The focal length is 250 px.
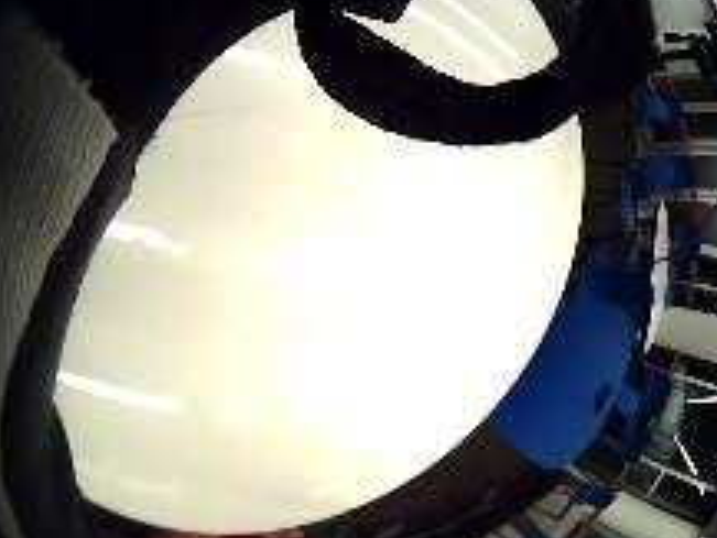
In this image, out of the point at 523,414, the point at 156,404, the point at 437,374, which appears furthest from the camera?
the point at 523,414

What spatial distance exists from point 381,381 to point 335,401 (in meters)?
0.047

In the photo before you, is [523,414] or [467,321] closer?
[467,321]

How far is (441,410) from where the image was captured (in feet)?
0.824

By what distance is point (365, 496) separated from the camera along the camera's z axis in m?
0.234

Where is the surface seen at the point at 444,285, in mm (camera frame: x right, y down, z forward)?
(83, 15, 234)

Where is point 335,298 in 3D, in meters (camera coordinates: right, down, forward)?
(-0.019, 0.023, 0.197)

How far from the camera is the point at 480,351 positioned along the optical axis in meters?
0.262

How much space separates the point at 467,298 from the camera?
0.246 metres

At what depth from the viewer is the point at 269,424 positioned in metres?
0.181

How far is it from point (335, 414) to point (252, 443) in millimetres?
80

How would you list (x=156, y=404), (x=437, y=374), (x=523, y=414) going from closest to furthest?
(x=156, y=404) → (x=437, y=374) → (x=523, y=414)

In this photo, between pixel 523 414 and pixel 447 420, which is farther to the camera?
pixel 523 414

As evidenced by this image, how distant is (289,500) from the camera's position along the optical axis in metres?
0.192

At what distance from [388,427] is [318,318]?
143 mm

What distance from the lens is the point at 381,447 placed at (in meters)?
0.225

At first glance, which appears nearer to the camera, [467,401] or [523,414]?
[467,401]

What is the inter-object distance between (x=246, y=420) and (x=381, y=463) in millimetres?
165

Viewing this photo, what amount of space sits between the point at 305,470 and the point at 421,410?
0.138 metres

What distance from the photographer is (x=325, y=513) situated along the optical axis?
0.711 ft

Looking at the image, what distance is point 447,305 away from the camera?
23.7cm

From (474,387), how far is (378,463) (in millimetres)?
148

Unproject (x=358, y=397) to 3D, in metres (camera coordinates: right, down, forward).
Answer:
(0.000, 0.118, 0.210)
